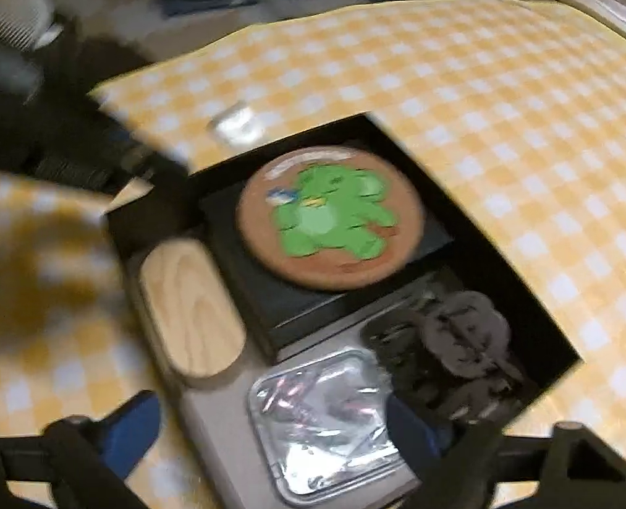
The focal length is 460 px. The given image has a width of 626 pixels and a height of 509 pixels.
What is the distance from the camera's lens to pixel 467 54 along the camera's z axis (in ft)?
1.397

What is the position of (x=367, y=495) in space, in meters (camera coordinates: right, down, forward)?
(0.030, 0.124, 0.213)

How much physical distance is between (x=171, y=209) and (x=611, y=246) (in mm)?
314

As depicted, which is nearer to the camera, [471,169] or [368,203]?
[368,203]

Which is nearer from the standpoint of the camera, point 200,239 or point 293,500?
point 293,500

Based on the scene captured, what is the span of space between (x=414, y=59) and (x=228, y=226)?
0.285 m

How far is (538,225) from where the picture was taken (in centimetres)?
31.1

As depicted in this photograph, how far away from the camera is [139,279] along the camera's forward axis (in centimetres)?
26.1

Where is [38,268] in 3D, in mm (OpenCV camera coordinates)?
(-196, 8, 286)

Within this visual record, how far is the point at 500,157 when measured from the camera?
1.137 feet

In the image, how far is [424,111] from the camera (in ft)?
1.231

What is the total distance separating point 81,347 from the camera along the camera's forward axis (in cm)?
25.5

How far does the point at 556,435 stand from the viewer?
8.2cm

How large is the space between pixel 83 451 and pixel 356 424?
186mm

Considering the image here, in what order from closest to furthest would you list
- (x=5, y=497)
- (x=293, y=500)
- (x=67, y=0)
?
(x=5, y=497) → (x=293, y=500) → (x=67, y=0)

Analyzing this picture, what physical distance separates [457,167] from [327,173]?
0.131m

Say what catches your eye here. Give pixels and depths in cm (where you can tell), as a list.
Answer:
- box [545, 343]: 20.9 cm
- coaster [329, 219]: 24.4 cm
- clear packet [323, 430]

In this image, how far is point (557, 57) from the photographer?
432mm
